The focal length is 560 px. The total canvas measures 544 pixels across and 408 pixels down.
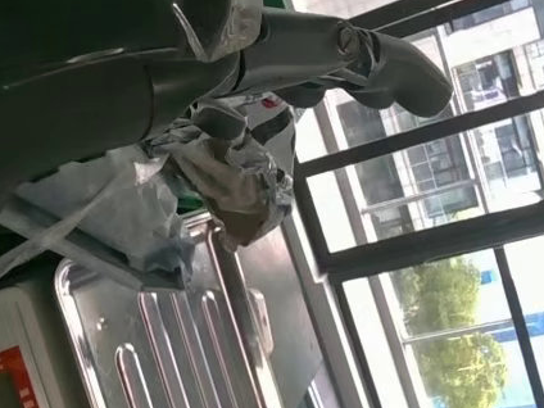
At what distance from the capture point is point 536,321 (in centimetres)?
259.5

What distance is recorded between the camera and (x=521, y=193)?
2449 mm

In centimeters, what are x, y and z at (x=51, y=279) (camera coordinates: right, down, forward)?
(-11.8, 4.0, 30.5)

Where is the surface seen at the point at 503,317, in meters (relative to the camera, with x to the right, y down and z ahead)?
(1.140, 0.558, 2.679)

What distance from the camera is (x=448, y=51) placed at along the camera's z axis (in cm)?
251.6

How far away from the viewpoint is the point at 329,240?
299.1cm

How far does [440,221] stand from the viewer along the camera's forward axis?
2.668 meters

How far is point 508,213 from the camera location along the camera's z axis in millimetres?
2487

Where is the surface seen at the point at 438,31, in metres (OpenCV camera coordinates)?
(0.772, -0.799, 2.538)

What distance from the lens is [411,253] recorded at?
273.6 centimetres

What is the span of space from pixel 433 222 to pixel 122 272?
2.565m

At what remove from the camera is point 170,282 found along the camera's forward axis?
28.2cm

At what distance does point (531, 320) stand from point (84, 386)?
8.877 feet

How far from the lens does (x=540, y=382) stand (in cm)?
264.0
